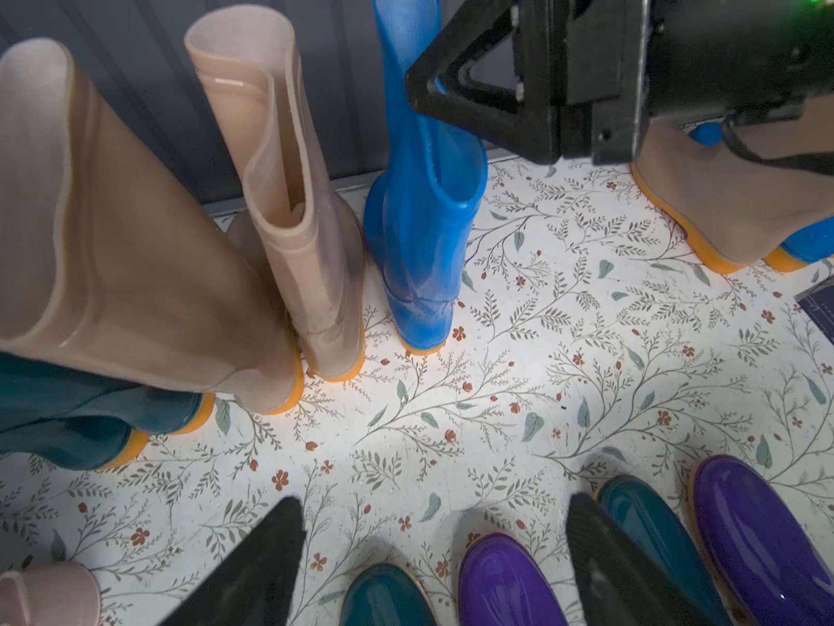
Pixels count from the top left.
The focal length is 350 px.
If we moved the beige boot at pixel (240, 42) instead of the camera, which way sideways would it need to go to be horizontally centred in the photo?
[a] left [b] right
b
To put the bright blue boot at pixel (409, 225) where the beige boot at pixel (240, 42) is, should it go right or left in the photo?
[a] right [b] left
b
Down or up: in the picture, where is the beige boot at pixel (240, 42) compared with the bright blue boot at pixel (409, 225)?
[a] up [b] down
a
